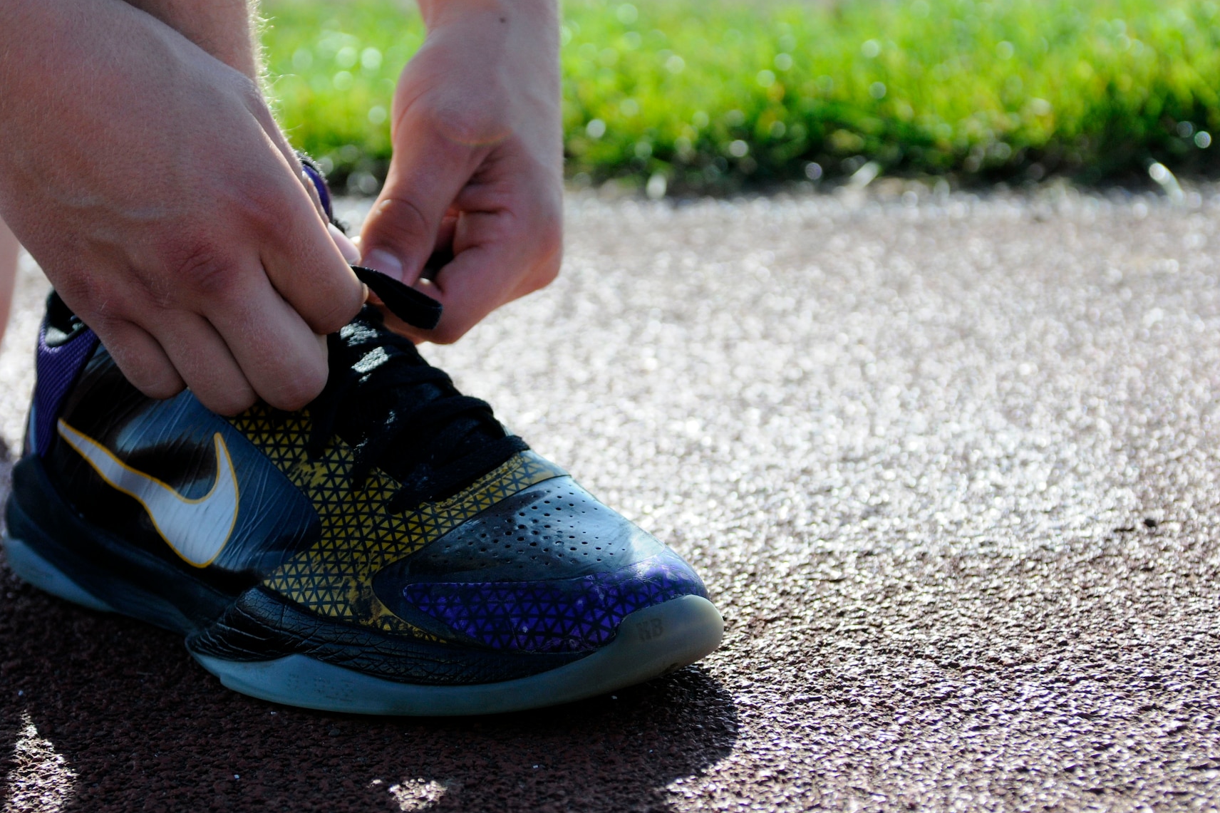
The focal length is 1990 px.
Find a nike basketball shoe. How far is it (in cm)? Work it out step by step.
Pixel: (342, 533)
Edge pixels: (23, 453), (718, 630)
Size in the image = sqrt((718 - 23)^2 + (630 - 453)^2) = 717 px
True size: about 27.7 cm
Distance = focal length * true size / size in the image = 1990 * 27.7 / 717 = 76.9 cm
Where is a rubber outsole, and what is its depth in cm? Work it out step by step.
Pixel: (379, 695)
Edge pixels: (14, 570), (710, 650)
Size in the image = sqrt((710 - 14)^2 + (650 - 570)^2) = 701 px
True size: about 25.4 cm
Distance = focal length * true size / size in the image = 1990 * 25.4 / 701 = 72.1 cm
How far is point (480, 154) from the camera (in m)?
0.846
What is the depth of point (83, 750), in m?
0.726
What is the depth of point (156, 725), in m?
0.741
